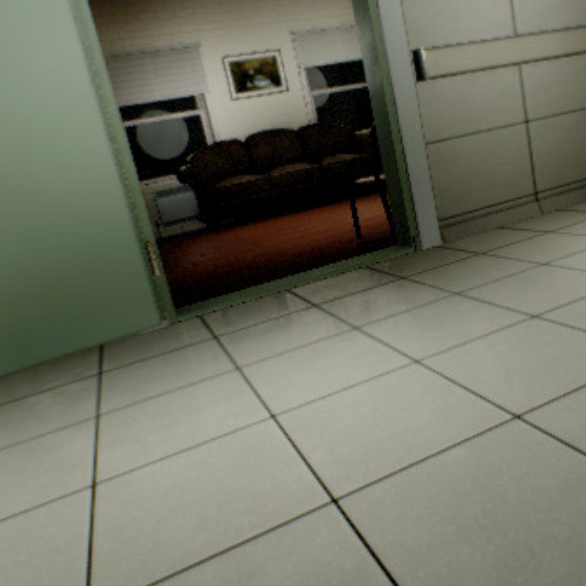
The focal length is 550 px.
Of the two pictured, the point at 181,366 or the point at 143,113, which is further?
the point at 143,113

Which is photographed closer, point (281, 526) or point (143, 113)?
point (281, 526)

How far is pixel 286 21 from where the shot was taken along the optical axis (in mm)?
7840

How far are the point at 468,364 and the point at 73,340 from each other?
194cm

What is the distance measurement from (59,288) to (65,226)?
294 millimetres

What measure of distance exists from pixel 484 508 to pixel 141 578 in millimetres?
685

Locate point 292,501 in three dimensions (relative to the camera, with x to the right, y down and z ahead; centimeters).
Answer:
(1, 46, 126)

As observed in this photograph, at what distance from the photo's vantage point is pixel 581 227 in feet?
9.94

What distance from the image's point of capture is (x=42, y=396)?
241cm

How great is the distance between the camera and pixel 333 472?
133 cm

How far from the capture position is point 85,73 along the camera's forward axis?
8.74 ft

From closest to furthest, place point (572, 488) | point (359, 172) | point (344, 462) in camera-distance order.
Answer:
point (572, 488)
point (344, 462)
point (359, 172)

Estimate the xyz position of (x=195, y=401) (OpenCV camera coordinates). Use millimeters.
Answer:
(-319, 363, 1957)

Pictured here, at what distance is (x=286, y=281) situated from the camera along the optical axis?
130 inches

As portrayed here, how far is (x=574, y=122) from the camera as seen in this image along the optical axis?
3642mm

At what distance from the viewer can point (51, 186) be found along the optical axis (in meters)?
2.68

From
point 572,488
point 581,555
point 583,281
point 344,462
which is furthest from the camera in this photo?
point 583,281

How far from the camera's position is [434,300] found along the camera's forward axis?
7.82 ft

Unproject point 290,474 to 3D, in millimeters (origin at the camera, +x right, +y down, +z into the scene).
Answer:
(2, 433, 1369)

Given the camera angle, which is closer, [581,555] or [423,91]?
[581,555]

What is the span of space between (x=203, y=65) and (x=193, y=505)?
731cm

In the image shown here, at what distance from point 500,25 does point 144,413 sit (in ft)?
10.2

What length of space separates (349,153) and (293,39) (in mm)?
1828
